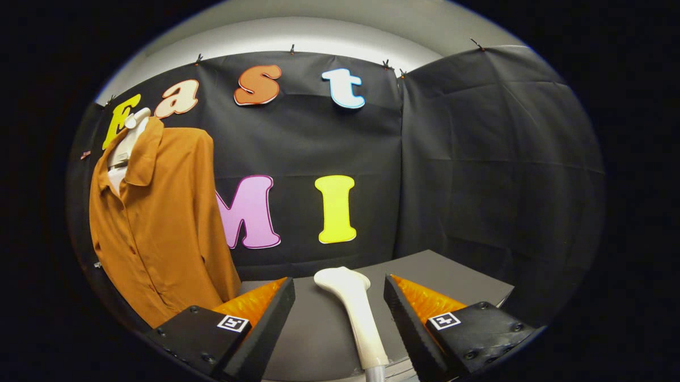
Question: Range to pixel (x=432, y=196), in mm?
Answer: 819 mm, roughly.

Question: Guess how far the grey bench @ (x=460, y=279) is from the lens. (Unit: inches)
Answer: 11.1 in from the camera.

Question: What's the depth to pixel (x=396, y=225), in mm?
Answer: Somewhere near 938 mm.

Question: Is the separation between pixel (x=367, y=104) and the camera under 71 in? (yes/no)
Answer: Yes.

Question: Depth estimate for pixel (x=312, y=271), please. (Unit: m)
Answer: I'd say 0.750 m.

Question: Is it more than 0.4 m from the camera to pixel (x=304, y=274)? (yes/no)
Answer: Yes.

